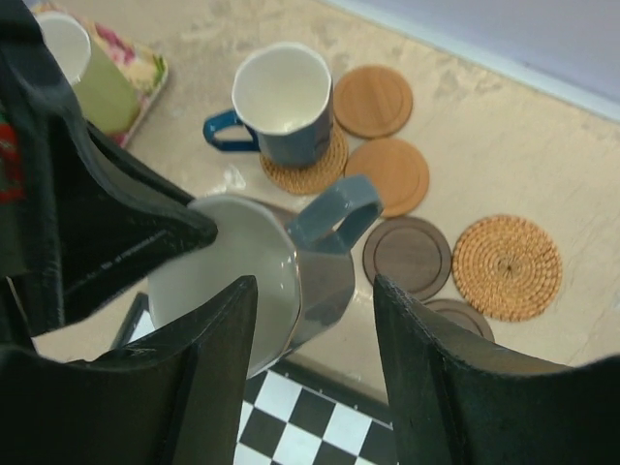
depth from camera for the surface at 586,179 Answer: Close to 0.398 m.
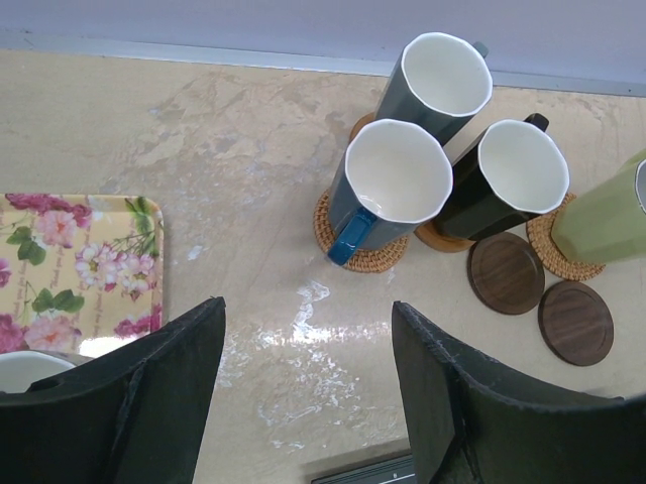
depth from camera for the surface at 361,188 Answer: Close to 0.283 m.
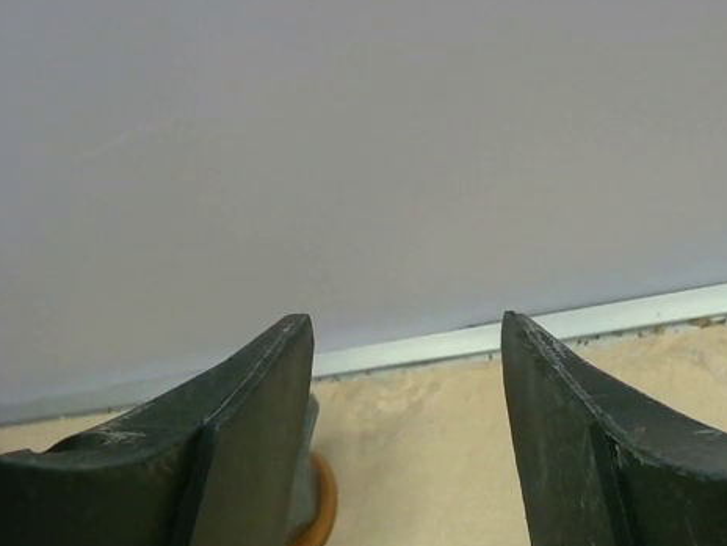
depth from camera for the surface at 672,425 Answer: Close to 0.077 m.
